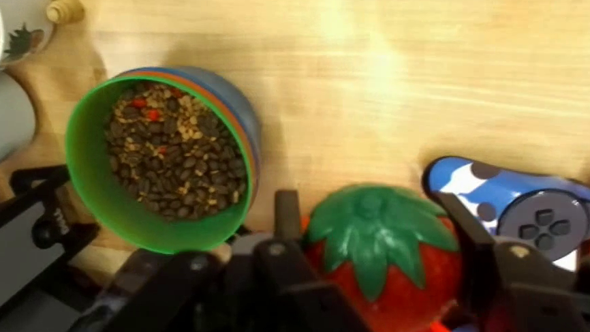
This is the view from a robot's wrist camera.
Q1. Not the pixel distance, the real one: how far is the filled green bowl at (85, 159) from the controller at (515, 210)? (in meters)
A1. 0.255 m.

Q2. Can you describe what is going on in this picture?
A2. A dark gripper reaches over a light wooden surface, with a red and green strawberry-shaped object between its fingers. To the left is a stack of colored bowls holding small brown pieces that look like beans, and to the right is a blue device with a directional pad. Parts of some white items show at the left edge.

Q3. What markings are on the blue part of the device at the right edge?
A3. It has white and dark patches on the blue.

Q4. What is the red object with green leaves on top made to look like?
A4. A strawberry

